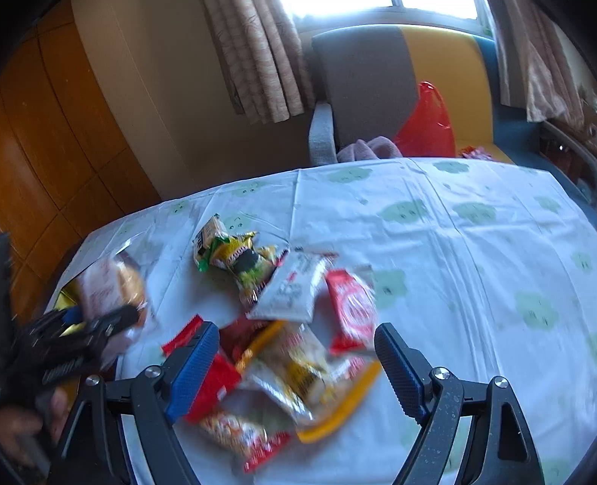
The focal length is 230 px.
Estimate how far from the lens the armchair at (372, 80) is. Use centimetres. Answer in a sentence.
The range from the camera to the armchair at (372, 80) is 72.6 cm.

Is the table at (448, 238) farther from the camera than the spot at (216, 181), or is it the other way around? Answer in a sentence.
Looking at the table at (448, 238) and the spot at (216, 181), the one further back is the spot at (216, 181).

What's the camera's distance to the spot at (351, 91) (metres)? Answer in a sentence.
The camera sees the spot at (351, 91) at a depth of 0.773 m.

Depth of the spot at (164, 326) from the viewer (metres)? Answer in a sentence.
The distance from the camera to the spot at (164, 326) is 0.232 m.

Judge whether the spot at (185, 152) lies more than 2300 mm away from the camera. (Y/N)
N

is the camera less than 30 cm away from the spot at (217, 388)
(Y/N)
Y

